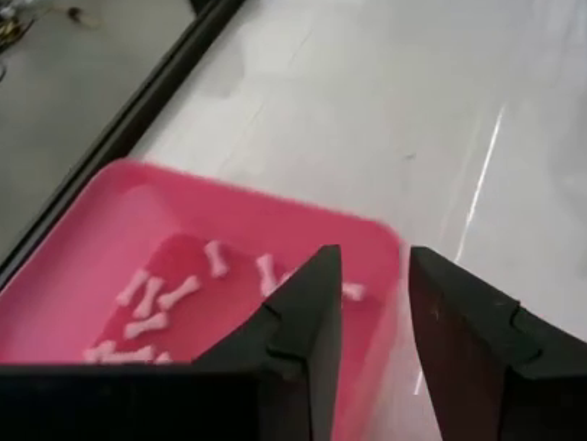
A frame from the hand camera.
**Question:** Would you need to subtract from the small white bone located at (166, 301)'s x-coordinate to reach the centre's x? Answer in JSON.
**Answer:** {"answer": "no"}

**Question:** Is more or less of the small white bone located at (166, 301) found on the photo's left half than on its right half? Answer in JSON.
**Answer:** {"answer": "more"}

